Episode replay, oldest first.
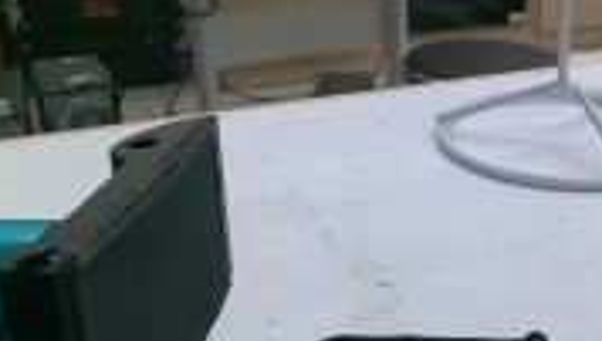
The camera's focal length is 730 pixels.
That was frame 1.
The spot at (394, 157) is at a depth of 36 centimeters.
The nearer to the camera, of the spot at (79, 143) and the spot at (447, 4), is the spot at (79, 143).
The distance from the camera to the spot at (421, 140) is 38 centimeters.
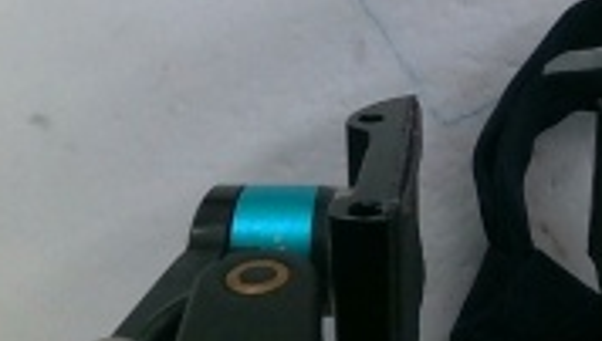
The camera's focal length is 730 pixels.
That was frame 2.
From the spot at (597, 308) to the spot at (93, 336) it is 8 centimeters.
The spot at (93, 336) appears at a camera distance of 13 centimeters.
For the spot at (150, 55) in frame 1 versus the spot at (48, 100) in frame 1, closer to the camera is the spot at (48, 100) in frame 1.
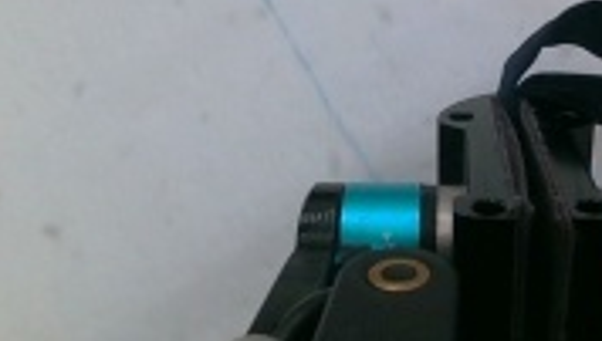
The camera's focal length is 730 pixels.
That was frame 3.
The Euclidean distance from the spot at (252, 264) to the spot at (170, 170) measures 3 centimeters.
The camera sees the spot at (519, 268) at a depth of 8 centimeters.
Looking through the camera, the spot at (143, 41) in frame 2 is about 13 centimeters away.
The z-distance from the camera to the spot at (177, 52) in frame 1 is 278 centimeters.
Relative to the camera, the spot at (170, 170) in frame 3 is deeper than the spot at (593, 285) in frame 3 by 8 centimeters.
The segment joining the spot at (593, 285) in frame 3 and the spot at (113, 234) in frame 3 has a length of 10 centimeters.
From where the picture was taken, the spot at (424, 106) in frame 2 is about 12 centimeters away.
